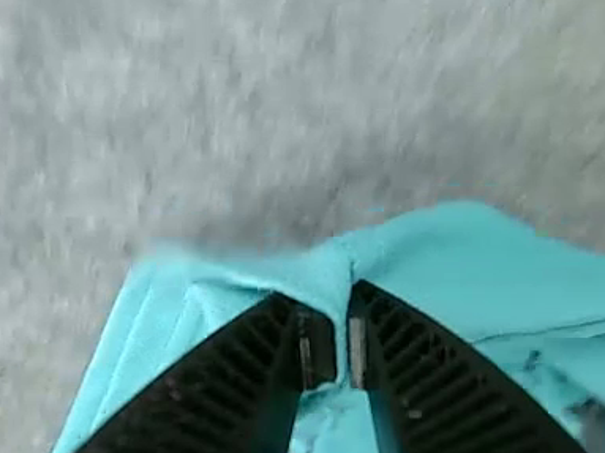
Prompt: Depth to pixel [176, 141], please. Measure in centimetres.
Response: about 23.6 centimetres

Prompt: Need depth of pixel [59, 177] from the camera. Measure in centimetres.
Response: about 23.6 centimetres

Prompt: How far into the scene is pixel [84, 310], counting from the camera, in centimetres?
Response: about 24.1 centimetres

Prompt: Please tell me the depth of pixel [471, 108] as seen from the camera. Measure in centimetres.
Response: about 23.8 centimetres

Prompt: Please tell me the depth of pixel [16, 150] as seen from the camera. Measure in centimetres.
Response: about 23.5 centimetres

